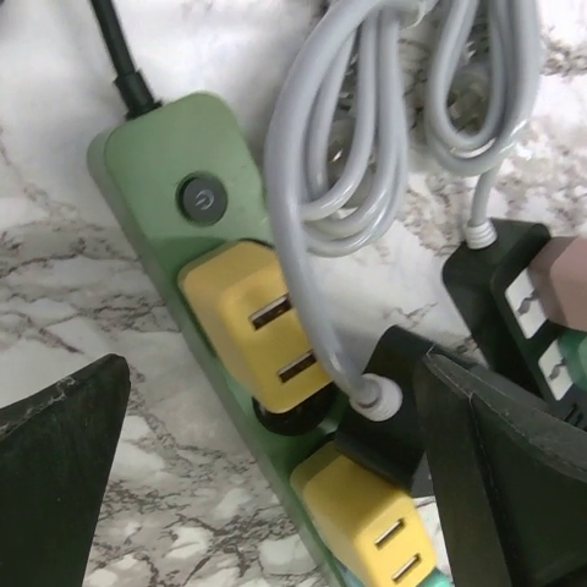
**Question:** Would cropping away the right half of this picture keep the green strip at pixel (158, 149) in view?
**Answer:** yes

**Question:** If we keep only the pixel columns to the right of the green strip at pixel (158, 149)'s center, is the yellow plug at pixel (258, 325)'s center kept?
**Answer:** yes

